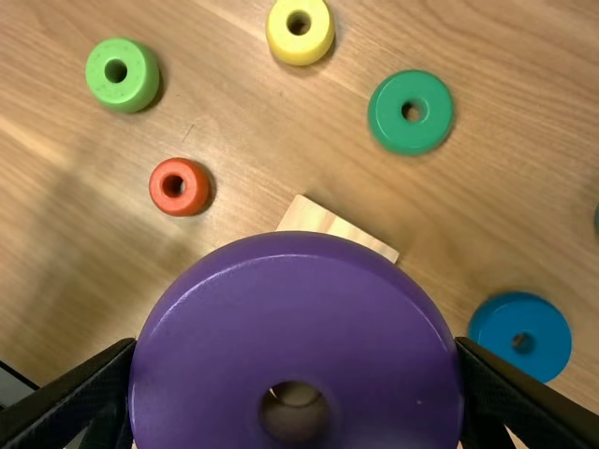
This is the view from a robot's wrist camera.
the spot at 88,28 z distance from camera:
285 mm
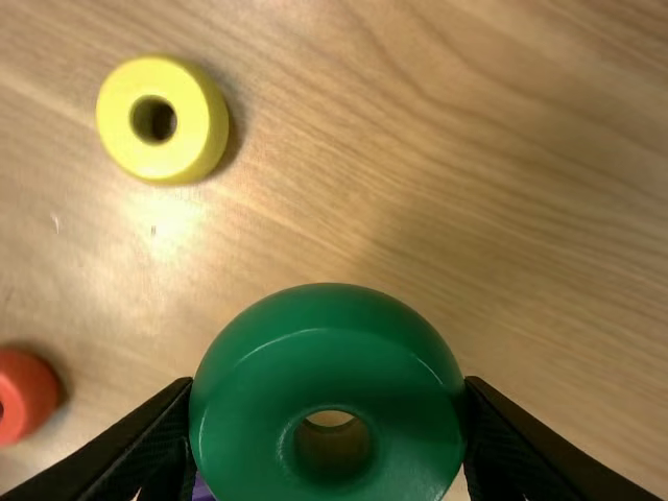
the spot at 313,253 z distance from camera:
177 mm
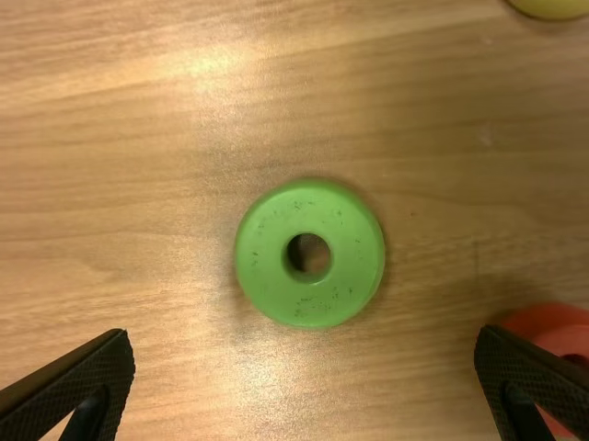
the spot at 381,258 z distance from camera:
121 mm
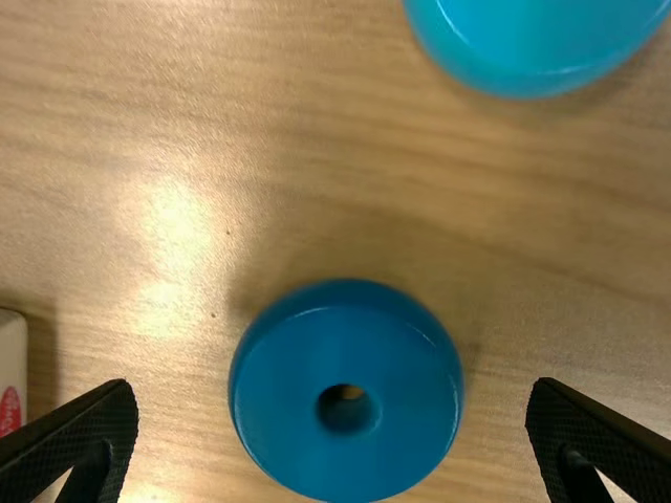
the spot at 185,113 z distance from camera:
113 mm
